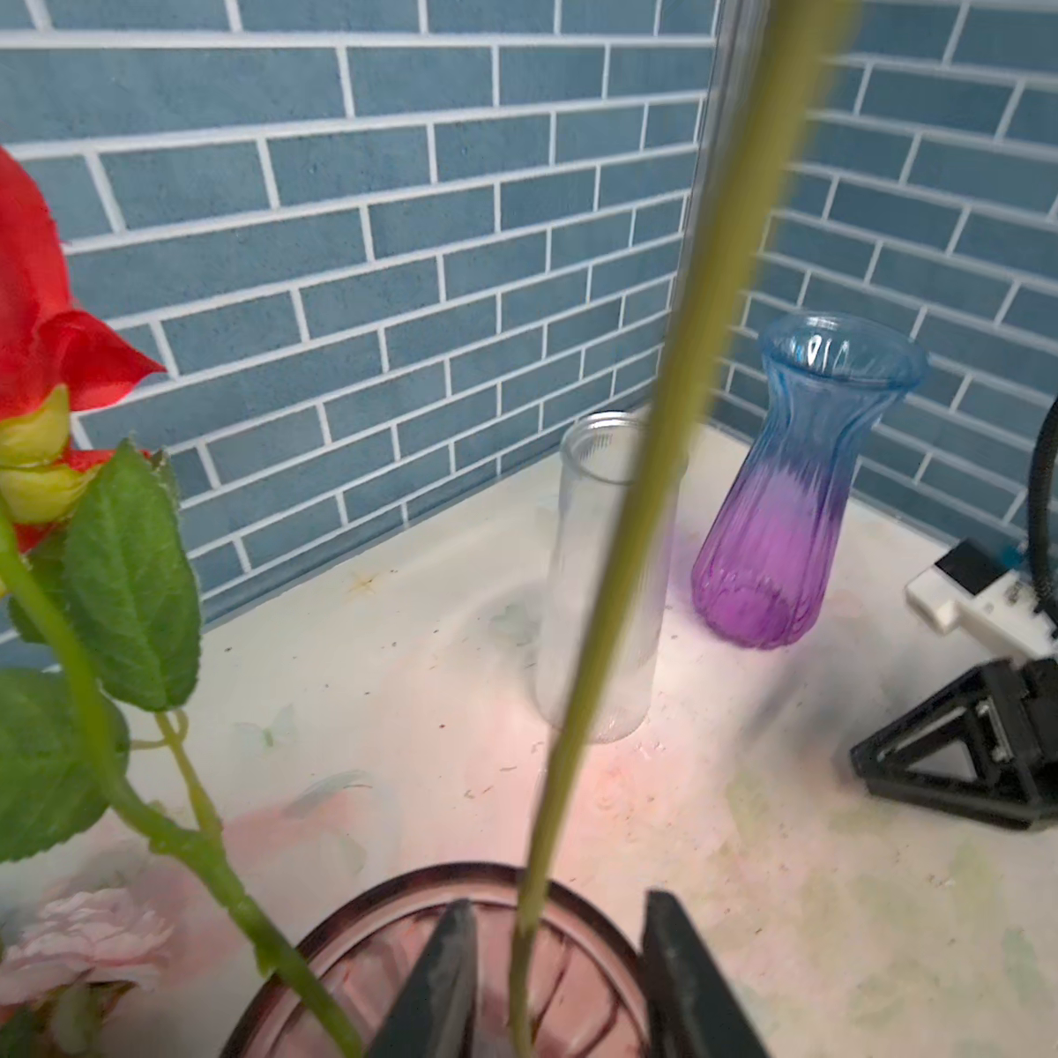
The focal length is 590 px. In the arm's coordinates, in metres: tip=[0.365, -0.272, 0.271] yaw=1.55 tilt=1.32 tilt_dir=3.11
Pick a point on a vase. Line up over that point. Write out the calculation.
Vase: at (748, 597)
Where the gripper would land: below the image
Gap right in the image ≈ 0.156 m
Gap up in the image ≈ 0.292 m
Image right, in the arm's axes = (cos(yaw), sin(yaw)) = (cos(1.55), sin(1.55)) = (0.021, 1.000)
Image up, in the arm's axes = (-sin(yaw), cos(yaw)) = (-1.000, 0.021)
Move = gap right · image right + gap up · image up = 0.156 · (0.021, 1.000) + 0.292 · (-1.000, 0.021) = (-0.289, 0.162) m
Target = tip + move = (0.365, -0.272) + (-0.289, 0.162) = (0.076, -0.110) m
Distance to move = √((-0.289)² + 0.162²) = 0.331 m
Lined up before the move (within 0.02 m)? 0.331 ≥ 0.02, so no
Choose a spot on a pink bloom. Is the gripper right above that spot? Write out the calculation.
Pink bloom: at (95, 938)
Where the gripper would land: below the image
Gap right in the image ≈ -0.204 m
Gap up in the image ≈ 0.061 m
Image right, in the arm's axes = (cos(yaw), sin(yaw)) = (cos(1.55), sin(1.55)) = (0.021, 1.000)
Image up, in the arm's axes = (-sin(yaw), cos(yaw)) = (-1.000, 0.021)
Move = gap right · image right + gap up · image up = -0.204 · (0.021, 1.000) + 0.061 · (-1.000, 0.021) = (-0.065, -0.203) m
Target = tip + move = (0.365, -0.272) + (-0.065, -0.203) = (0.300, -0.475) m
Distance to move = √((-0.065)² + (-0.203)²) = 0.213 m
Lined up (within 0.02 m)? 0.213 ≥ 0.02, so no
